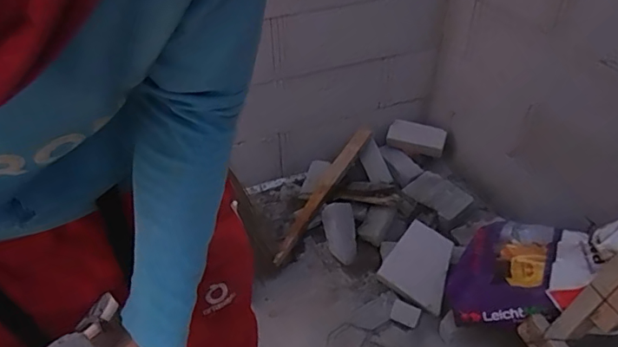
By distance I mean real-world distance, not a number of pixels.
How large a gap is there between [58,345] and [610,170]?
123.9 centimetres

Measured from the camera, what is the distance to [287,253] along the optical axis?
1.423 m

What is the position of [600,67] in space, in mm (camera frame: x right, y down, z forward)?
(670, -245, 1129)

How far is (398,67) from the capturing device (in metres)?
1.597

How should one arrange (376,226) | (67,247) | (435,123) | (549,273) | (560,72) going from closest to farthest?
(67,247) → (549,273) → (560,72) → (376,226) → (435,123)

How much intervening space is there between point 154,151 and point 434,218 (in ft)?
3.888

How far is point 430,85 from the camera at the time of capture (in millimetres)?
1627

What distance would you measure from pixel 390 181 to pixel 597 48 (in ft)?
2.297

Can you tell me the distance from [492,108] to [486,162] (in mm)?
173

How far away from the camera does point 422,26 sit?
1506mm

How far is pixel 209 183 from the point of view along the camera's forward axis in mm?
435

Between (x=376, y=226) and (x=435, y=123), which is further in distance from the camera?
(x=435, y=123)

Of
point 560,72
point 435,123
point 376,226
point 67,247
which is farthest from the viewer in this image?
point 435,123

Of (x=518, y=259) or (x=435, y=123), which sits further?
(x=435, y=123)

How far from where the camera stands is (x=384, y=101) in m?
1.652

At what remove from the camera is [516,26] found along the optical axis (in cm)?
132.4

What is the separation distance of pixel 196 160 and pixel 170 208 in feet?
0.169

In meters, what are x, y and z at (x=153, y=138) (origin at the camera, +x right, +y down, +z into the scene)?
(-0.138, -0.031, 0.436)

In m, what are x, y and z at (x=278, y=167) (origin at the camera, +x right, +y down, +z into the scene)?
(-0.105, -0.019, 1.673)

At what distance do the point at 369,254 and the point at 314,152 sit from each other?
0.421 meters

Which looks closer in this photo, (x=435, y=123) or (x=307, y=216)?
(x=307, y=216)

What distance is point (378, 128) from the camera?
169.9 centimetres

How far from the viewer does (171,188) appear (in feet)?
1.443
